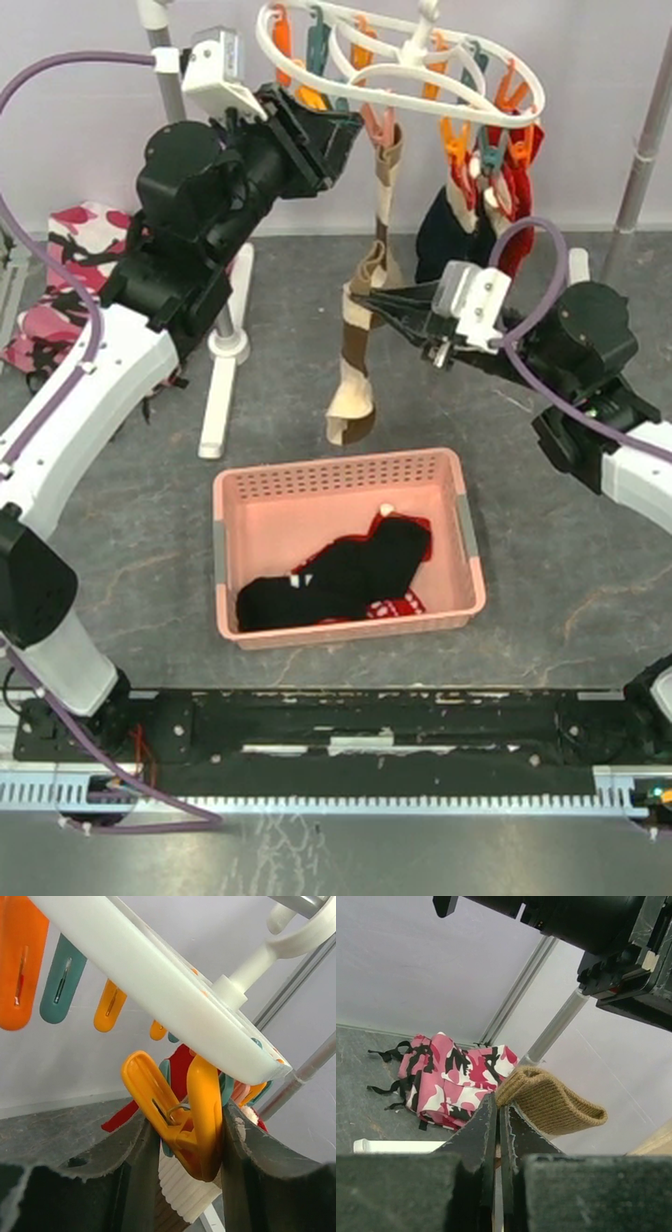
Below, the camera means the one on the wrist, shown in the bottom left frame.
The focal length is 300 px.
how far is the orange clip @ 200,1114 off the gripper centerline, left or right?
Right by 0.004 meters
